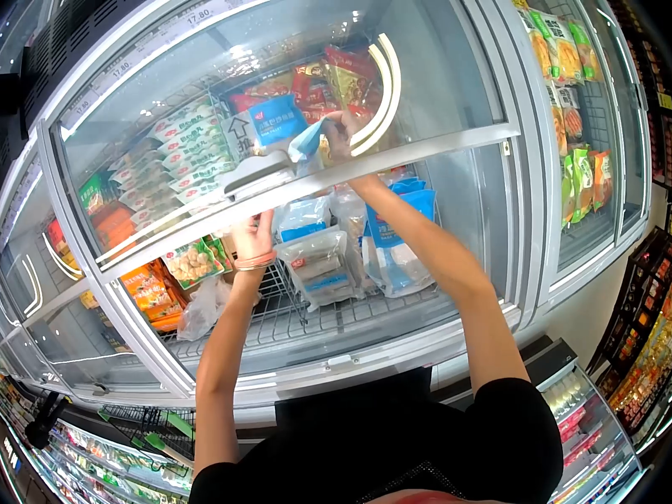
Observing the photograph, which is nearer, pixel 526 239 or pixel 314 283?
pixel 526 239

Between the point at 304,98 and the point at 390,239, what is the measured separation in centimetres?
40.9

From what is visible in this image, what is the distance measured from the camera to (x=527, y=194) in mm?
300

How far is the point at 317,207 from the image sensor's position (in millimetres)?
663

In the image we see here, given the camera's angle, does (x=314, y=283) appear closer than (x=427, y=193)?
No

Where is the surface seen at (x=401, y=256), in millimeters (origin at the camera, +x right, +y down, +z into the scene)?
(144, 10, 553)

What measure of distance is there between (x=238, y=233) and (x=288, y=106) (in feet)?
1.209

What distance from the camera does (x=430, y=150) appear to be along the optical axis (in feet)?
0.868

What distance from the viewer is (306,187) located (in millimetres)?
278

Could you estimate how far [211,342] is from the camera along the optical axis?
0.330 m

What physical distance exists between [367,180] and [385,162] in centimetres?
8.1

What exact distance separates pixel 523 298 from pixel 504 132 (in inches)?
11.63

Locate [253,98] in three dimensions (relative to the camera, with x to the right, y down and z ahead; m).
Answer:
(-0.206, -0.397, 0.555)

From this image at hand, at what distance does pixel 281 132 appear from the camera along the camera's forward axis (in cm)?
57.1

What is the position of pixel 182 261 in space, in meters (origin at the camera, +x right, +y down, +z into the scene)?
(-0.468, 0.029, 0.693)

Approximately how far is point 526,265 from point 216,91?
765 mm

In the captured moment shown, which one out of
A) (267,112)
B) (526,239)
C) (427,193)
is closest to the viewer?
(526,239)

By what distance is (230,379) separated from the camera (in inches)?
13.19

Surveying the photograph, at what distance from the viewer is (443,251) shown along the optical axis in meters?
0.313

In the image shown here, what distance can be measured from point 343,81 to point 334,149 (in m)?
0.330

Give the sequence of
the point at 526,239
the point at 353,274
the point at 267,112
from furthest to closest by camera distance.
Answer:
the point at 353,274
the point at 267,112
the point at 526,239

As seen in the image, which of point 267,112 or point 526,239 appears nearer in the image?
point 526,239

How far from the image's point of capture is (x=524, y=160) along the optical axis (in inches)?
11.00
